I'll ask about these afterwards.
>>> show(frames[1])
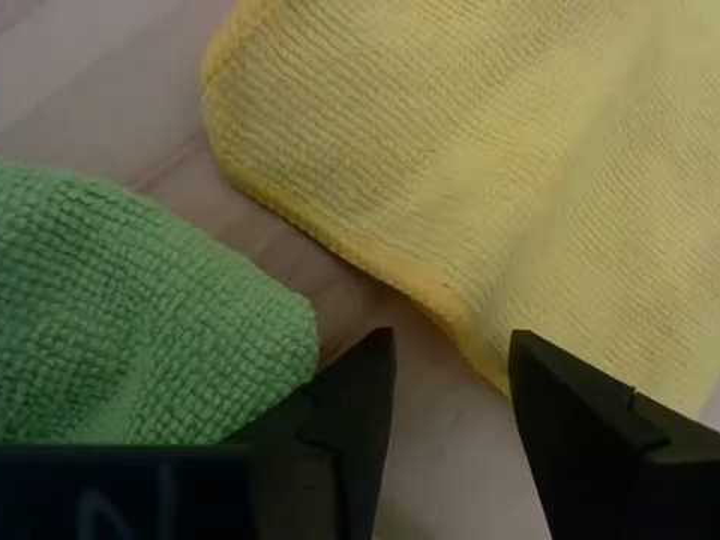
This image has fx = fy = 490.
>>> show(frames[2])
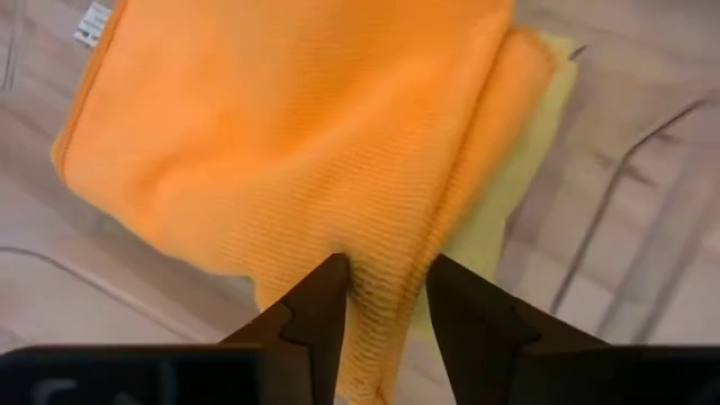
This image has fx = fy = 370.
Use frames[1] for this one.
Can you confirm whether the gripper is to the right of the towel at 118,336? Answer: Yep.
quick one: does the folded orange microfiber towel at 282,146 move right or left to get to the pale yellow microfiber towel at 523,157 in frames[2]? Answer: right
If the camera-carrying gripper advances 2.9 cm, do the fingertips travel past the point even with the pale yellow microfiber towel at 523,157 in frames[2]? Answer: Nope.
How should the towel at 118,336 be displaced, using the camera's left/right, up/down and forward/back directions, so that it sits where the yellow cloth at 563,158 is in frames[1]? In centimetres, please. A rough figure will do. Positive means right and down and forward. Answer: [+8, -4, +4]
